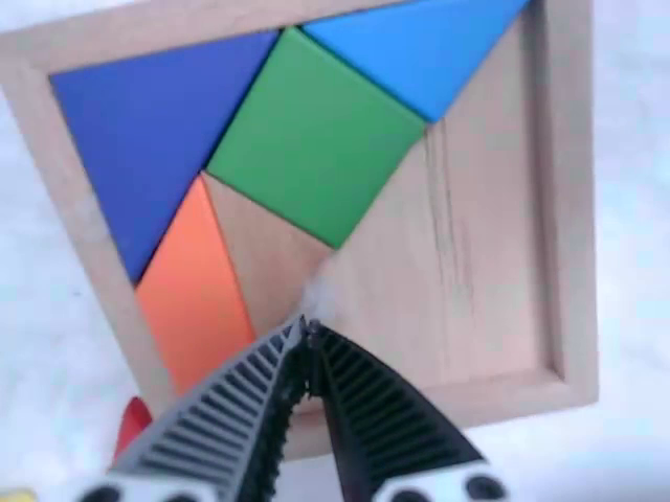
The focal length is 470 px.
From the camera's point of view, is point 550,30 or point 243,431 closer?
point 243,431

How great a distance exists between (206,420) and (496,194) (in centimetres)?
8.9

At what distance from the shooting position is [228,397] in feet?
0.311

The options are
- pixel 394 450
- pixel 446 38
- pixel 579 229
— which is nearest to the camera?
pixel 394 450

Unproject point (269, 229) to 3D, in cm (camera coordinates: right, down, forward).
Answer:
(-1.7, -0.6, 12.6)

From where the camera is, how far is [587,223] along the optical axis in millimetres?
126

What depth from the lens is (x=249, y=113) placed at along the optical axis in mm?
112

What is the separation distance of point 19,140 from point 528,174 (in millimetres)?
129

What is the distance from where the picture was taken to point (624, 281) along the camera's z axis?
0.434 feet

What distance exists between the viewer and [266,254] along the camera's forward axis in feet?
0.423

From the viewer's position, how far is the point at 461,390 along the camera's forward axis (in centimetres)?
14.3

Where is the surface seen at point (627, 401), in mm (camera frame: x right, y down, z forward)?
(89, 46, 144)

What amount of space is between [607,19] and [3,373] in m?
0.188

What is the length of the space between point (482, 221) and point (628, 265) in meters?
0.043

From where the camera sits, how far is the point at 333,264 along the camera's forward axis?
0.427 ft

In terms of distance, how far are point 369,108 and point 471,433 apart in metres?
0.104

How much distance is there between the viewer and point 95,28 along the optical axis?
0.109 m

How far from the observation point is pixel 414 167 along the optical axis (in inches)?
4.80

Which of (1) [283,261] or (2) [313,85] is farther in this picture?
(1) [283,261]

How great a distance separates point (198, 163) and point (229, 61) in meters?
0.026

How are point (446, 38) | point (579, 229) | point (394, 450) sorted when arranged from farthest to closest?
point (579, 229), point (446, 38), point (394, 450)

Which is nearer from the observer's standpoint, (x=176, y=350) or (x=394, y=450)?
(x=394, y=450)

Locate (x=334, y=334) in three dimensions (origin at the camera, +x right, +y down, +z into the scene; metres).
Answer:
(0.000, 0.020, 0.116)
